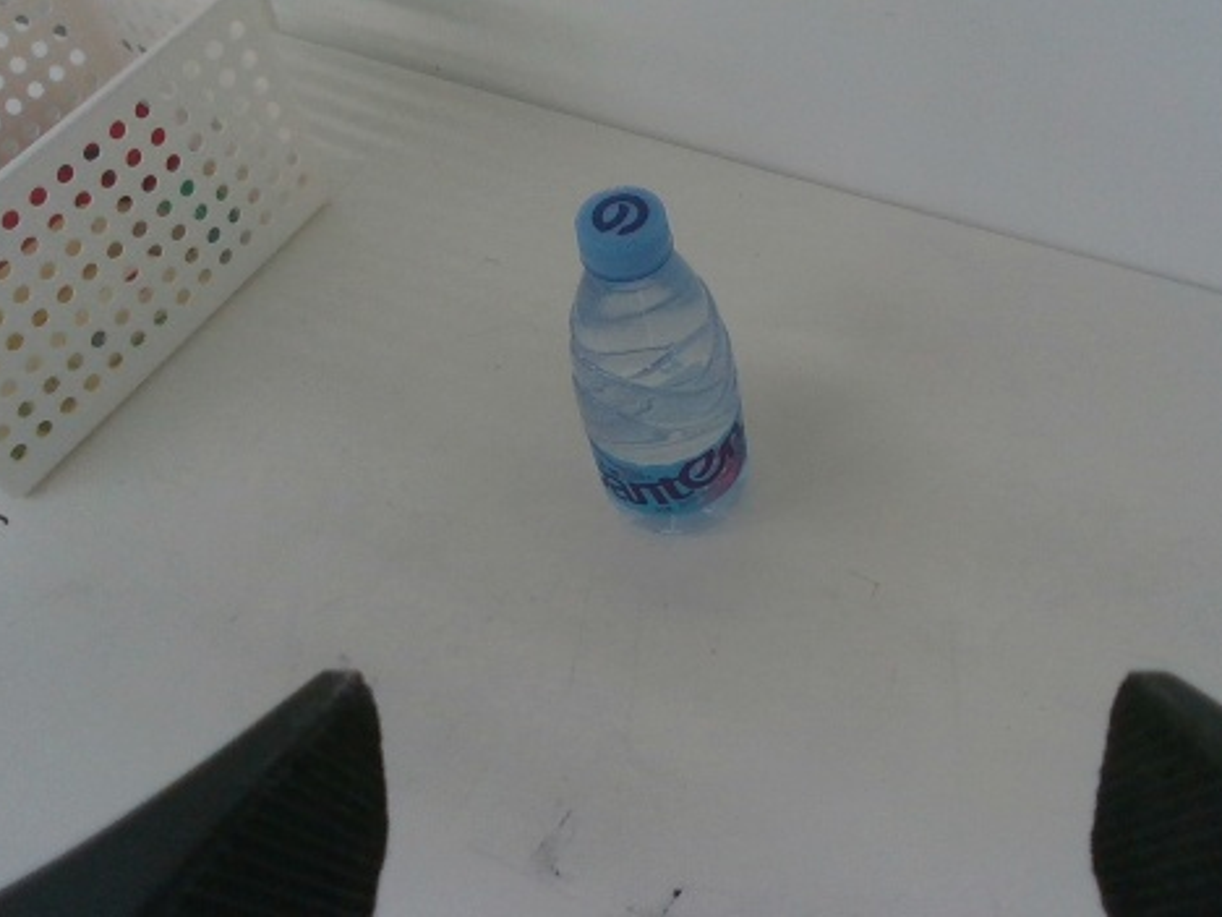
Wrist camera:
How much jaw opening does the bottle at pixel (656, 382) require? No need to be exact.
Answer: Approx. 6 cm
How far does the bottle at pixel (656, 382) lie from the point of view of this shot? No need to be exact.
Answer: Approx. 44 cm
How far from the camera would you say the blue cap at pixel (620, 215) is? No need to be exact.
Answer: Approx. 40 cm
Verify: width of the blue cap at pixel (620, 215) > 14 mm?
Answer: Yes
